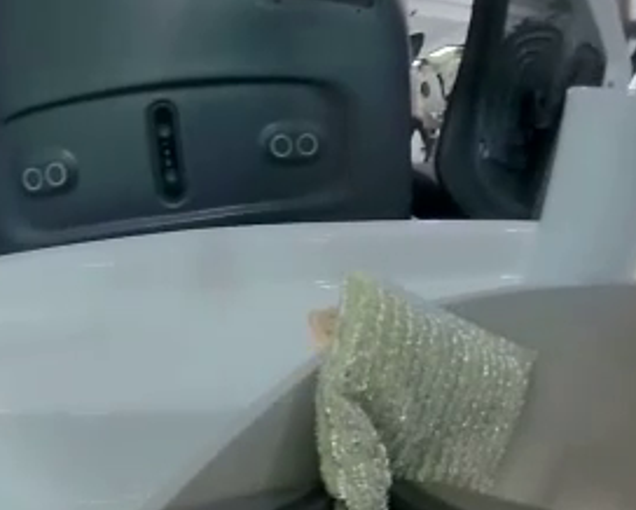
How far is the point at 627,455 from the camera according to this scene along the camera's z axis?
0.105 meters

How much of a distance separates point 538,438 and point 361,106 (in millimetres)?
335

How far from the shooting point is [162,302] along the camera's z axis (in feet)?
0.525

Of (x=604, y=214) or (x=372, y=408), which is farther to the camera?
(x=604, y=214)

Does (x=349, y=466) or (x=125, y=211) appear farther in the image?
(x=125, y=211)

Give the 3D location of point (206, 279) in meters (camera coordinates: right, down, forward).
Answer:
(-0.055, 0.011, 0.173)

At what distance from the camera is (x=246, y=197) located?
0.349 metres

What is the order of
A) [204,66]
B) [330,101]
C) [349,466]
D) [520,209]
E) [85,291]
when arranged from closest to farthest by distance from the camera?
[349,466], [85,291], [204,66], [330,101], [520,209]

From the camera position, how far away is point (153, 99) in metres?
0.296

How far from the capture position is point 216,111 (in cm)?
31.4

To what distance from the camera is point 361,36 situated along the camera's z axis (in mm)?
332

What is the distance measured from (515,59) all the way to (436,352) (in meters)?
0.602

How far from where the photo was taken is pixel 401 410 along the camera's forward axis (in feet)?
0.322

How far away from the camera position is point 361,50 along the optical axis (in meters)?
0.337

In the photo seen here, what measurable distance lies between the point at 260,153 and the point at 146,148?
10.4 centimetres

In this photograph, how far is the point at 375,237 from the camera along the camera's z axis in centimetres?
20.3

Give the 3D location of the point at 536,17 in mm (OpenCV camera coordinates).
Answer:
(332, -396, 460)

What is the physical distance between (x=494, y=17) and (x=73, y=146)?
0.565 metres

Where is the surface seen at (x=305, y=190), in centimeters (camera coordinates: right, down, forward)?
(-1.4, -6.6, 36.5)

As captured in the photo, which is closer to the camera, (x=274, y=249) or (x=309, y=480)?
(x=309, y=480)

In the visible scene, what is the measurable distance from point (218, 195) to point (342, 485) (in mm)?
302

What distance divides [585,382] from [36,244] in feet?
1.430

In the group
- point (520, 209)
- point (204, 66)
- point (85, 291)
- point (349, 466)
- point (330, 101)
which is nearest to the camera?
point (349, 466)
